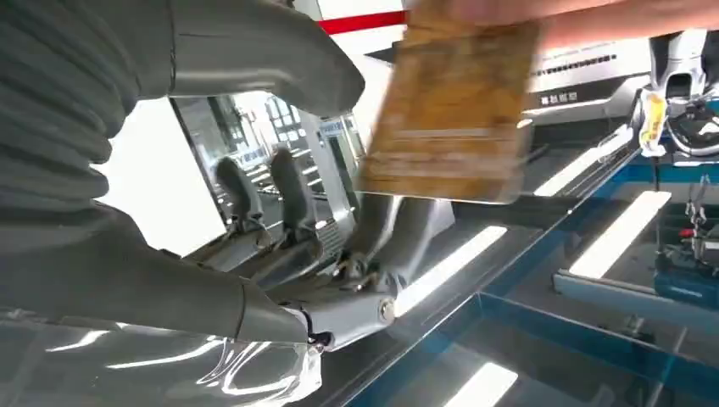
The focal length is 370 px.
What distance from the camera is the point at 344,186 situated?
160.24 inches

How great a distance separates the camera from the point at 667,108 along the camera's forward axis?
1591 mm

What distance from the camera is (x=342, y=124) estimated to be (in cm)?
353.4

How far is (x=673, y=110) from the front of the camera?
1.614 metres
